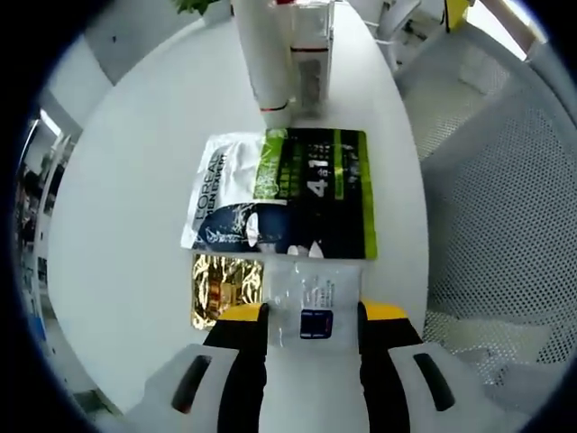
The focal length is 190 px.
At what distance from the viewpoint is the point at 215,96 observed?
0.195m

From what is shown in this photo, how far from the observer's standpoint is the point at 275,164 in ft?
0.513

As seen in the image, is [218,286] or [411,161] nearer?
[218,286]

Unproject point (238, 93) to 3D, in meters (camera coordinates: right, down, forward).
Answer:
(-0.087, -0.165, 0.193)

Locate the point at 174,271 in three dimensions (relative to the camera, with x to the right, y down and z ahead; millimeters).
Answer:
(-117, 44, 137)

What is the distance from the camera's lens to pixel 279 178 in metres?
0.153

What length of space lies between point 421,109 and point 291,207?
0.215 meters

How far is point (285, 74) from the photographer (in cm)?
11.0

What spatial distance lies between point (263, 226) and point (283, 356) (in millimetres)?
102

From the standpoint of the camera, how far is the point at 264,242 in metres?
0.140

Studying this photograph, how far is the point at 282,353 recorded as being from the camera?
0.119 m

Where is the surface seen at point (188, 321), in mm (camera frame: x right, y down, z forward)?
(-100, 85, 125)

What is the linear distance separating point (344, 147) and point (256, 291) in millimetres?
141

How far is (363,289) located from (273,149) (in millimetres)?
138

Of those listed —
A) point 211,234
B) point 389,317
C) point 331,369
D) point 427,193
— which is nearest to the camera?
point 389,317

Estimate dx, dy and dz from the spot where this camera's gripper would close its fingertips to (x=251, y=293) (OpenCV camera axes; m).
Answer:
(-0.038, 0.003, 0.007)

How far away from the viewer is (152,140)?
0.602ft

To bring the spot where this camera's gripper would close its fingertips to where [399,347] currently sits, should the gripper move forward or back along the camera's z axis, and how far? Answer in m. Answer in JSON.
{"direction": "back", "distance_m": 0.067}

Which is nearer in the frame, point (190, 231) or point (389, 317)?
point (389, 317)

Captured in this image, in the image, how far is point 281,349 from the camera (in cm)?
12.0

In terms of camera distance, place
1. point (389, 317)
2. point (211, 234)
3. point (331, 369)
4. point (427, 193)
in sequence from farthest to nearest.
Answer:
point (427, 193)
point (211, 234)
point (331, 369)
point (389, 317)

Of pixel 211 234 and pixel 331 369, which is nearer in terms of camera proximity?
pixel 331 369

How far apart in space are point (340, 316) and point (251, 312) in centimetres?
6.3

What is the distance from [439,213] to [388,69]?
237 mm

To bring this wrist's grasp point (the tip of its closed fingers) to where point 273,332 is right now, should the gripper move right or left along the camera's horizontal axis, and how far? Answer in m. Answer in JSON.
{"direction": "left", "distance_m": 0.021}

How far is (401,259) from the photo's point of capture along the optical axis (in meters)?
0.135

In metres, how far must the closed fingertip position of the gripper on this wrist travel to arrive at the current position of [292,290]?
0.009
